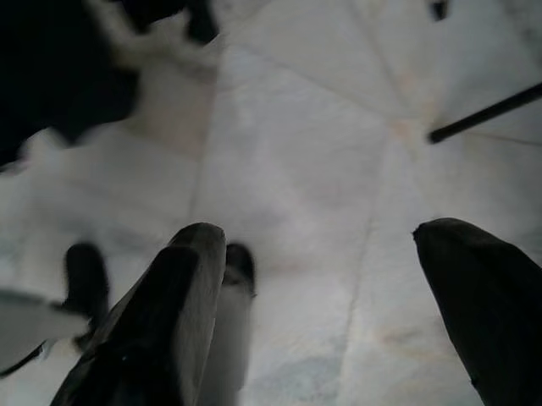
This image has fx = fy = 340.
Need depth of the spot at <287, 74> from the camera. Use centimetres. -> Its depth is about 56.3 cm.
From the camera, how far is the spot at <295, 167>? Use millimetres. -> About 568 mm from the camera.
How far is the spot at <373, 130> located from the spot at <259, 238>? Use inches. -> They're about 10.3 in apart.
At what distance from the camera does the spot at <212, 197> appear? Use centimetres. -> 56.8 cm.
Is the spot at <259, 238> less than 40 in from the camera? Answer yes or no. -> yes
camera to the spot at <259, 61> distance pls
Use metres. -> 0.562 m, roughly.
